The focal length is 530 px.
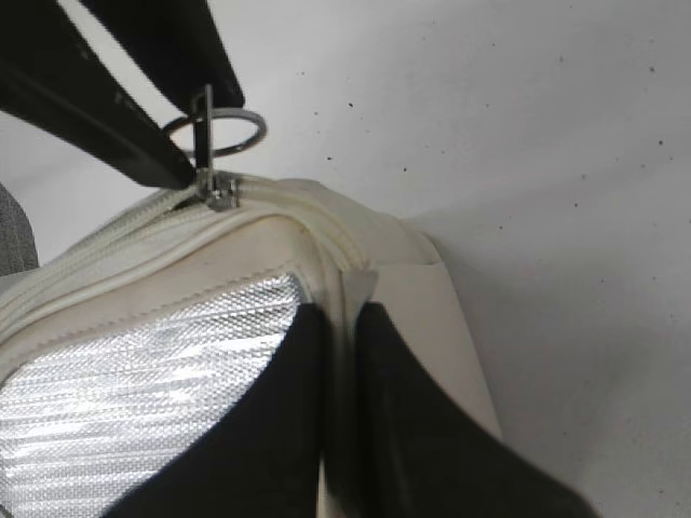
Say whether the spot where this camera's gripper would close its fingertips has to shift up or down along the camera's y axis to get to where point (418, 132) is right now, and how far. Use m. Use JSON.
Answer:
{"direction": "up", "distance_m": 0.075}

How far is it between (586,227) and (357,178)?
0.334 feet

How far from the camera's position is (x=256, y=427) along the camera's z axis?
0.074 m

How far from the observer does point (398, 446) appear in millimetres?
69

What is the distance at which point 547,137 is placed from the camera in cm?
22.5

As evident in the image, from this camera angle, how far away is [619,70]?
21.7 centimetres

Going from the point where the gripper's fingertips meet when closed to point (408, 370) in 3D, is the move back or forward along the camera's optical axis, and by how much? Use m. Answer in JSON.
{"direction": "back", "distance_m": 0.032}

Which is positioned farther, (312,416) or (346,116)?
(346,116)

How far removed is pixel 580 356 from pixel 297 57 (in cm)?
18.9

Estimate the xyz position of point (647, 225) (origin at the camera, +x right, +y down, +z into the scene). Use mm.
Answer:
(119, -6, 212)

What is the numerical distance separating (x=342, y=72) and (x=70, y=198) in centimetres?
18.1

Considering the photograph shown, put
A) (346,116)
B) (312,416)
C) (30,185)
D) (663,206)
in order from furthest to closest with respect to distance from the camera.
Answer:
(30,185)
(346,116)
(663,206)
(312,416)

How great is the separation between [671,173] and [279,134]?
0.568 feet

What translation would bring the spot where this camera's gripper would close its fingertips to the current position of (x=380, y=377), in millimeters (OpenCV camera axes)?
(7, -3, -34)

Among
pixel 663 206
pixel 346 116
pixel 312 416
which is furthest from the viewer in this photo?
pixel 346 116

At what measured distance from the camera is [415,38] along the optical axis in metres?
0.245

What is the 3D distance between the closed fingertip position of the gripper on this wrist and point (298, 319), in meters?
0.017

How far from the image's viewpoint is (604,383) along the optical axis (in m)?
0.216

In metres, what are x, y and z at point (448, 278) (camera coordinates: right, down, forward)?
(0.044, 0.017, 0.232)

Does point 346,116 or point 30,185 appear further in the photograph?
point 30,185

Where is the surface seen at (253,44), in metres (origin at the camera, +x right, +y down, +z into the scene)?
(-0.048, -0.100, 0.272)

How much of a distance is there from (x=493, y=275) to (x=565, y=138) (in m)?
0.065

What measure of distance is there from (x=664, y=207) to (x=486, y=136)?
7.5cm

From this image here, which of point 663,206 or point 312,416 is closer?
point 312,416

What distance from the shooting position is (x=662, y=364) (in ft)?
0.686

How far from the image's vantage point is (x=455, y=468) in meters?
0.063

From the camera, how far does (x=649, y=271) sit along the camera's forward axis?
8.32 inches
